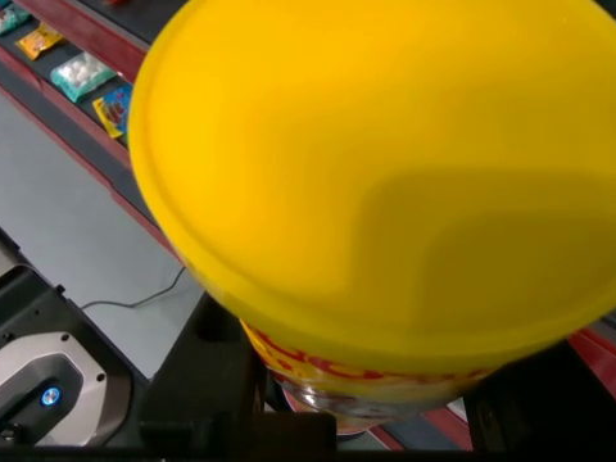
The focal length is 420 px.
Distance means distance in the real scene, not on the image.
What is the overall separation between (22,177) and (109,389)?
145.4 centimetres

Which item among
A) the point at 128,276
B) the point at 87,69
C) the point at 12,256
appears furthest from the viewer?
the point at 128,276

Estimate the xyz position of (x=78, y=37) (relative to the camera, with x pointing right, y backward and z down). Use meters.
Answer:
(-0.233, -0.438, -0.197)

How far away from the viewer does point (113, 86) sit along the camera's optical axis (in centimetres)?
99.4

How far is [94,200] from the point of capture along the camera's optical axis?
143.8 centimetres

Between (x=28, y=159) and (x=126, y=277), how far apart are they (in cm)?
65.9

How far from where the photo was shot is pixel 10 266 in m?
0.441

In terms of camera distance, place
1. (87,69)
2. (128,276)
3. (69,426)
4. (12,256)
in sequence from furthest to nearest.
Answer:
(128,276) → (87,69) → (12,256) → (69,426)

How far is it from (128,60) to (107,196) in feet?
3.795

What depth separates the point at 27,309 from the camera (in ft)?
1.426

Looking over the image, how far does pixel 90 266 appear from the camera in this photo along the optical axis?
1343 mm

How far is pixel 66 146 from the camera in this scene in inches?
58.02

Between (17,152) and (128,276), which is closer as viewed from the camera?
(128,276)

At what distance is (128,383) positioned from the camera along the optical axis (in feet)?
1.289

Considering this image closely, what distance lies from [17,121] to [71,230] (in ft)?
1.934

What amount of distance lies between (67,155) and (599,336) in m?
1.696

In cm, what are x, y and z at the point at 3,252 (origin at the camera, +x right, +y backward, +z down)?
(-31.6, -44.9, 2.2)

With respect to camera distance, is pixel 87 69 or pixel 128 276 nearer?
pixel 87 69

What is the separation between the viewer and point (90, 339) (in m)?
0.417

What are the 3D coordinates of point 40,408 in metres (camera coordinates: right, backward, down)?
(-0.244, -0.394, 0.163)

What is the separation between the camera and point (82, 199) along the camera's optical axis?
1449 mm

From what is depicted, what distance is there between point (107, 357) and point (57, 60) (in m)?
0.934

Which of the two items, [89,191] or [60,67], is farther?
[89,191]
